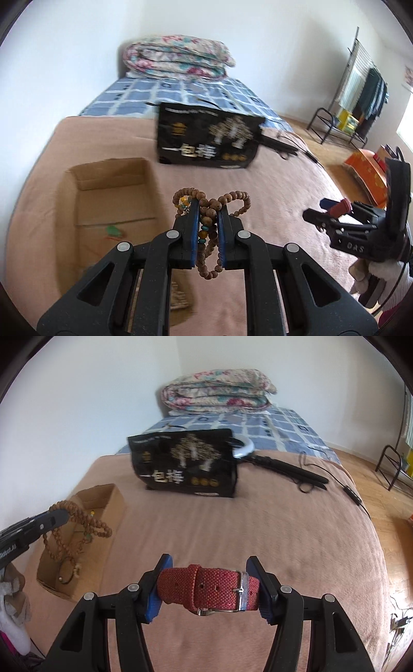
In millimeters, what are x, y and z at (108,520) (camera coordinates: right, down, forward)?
(-193, 9, 264)

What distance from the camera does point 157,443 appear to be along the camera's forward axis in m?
0.287

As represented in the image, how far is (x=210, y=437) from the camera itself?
25.3cm

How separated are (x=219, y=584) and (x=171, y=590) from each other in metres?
0.025

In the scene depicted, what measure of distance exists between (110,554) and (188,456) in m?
0.247

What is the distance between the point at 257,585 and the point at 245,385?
41.20 inches

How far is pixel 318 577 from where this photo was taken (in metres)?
0.196

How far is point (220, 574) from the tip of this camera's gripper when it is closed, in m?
0.061

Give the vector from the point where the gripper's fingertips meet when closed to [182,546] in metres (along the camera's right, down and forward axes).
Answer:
(-0.044, 0.015, 0.137)

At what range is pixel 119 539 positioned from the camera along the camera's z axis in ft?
0.937

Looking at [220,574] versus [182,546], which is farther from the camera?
[182,546]

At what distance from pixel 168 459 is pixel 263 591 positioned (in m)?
0.304

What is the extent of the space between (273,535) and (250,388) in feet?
3.095

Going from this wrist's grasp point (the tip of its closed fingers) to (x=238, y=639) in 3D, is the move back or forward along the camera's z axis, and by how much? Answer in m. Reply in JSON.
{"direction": "forward", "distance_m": 0.031}

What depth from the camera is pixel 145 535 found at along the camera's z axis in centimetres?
28.7

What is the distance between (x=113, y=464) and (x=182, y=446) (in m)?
0.393

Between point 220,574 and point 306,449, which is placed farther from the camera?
point 306,449

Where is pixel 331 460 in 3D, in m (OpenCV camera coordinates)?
(0.466, -0.206, 0.436)

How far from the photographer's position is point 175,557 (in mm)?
252

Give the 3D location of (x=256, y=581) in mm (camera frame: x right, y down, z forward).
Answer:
(26, 36, 77)

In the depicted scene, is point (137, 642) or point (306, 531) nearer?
point (137, 642)

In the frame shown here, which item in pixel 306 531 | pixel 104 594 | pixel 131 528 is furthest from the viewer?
pixel 131 528

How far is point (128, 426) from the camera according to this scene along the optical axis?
694mm

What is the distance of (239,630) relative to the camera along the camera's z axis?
169mm

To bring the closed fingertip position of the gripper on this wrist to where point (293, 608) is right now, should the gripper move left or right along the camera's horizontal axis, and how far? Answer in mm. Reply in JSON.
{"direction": "right", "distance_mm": 39}

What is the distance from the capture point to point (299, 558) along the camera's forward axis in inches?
8.82

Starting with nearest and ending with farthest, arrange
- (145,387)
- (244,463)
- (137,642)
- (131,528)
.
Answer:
(137,642) < (131,528) < (244,463) < (145,387)
